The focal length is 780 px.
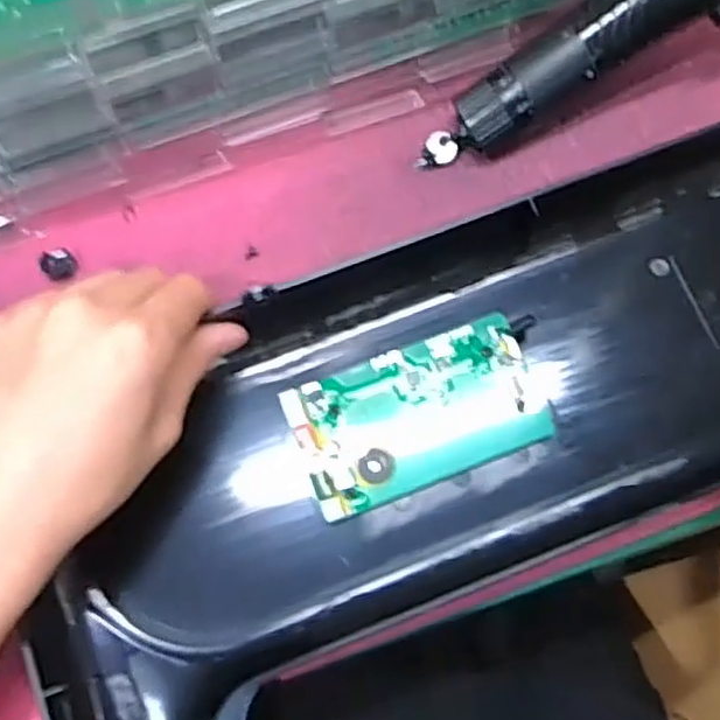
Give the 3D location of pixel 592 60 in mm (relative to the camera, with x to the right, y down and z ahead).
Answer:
(105, -135, 350)

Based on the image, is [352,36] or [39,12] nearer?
[39,12]

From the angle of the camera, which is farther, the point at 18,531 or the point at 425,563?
the point at 425,563

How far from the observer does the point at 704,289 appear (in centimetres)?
35.6

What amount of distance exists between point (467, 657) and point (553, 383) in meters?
0.283

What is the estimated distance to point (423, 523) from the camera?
1.102ft

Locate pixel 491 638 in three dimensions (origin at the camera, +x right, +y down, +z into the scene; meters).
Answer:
(0.096, 0.202, 0.558)

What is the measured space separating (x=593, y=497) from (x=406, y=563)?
0.084 meters

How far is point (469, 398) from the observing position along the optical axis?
0.343 metres

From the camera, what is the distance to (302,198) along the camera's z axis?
38.4 centimetres

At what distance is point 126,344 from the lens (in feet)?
0.901

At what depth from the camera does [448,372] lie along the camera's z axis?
0.346 m

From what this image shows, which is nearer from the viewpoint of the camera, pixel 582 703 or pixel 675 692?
pixel 582 703

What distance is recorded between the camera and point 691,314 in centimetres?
35.3

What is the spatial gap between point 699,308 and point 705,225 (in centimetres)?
4.1

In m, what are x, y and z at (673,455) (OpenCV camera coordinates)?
(0.137, 0.042, 0.334)

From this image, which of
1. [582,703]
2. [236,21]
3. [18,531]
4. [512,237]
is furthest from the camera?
[582,703]

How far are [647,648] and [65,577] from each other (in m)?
0.522

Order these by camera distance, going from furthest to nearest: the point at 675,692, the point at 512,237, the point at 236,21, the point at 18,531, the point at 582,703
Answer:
the point at 675,692
the point at 582,703
the point at 512,237
the point at 236,21
the point at 18,531

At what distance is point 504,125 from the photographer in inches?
14.33

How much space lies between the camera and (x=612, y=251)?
1.197 feet

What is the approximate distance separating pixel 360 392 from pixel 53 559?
139mm

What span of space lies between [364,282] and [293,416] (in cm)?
7.1
